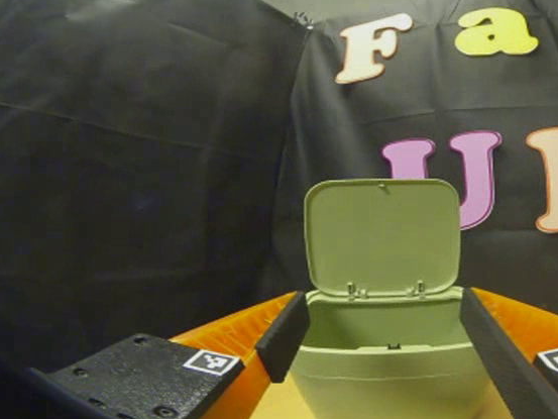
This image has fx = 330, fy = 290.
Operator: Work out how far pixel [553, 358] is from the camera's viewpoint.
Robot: The depth is 55 millimetres.
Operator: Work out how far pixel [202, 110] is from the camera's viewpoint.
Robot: The depth is 768 millimetres.
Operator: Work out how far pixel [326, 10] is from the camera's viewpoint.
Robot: The depth is 1106 millimetres.
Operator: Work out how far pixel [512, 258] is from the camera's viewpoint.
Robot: The depth is 584 millimetres.
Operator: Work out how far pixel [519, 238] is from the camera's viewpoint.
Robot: The depth is 562 millimetres.
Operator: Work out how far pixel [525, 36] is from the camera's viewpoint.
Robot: The depth is 521 millimetres.
